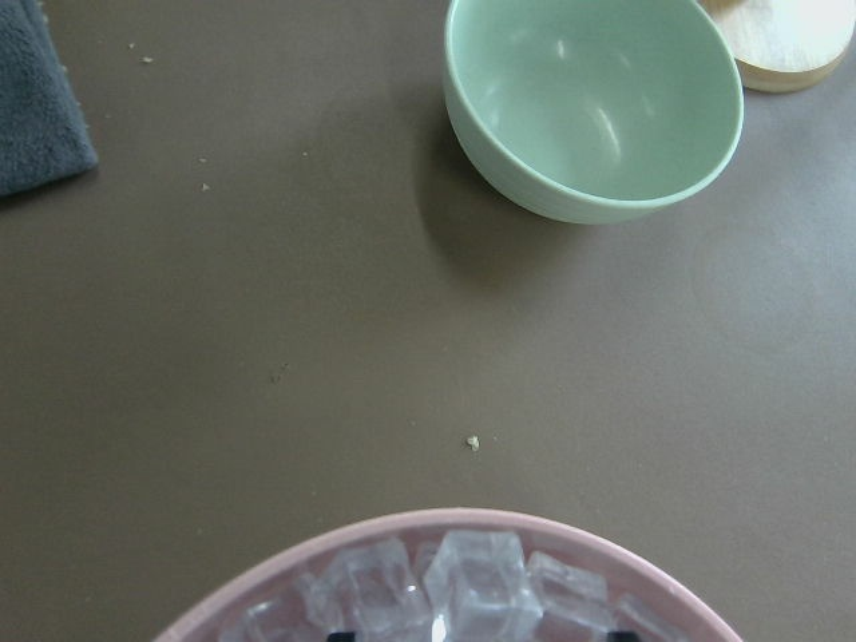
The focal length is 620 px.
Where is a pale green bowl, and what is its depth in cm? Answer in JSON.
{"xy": [595, 110], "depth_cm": 30.6}
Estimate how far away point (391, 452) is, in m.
0.249
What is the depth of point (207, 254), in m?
0.257
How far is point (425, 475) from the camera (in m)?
0.249
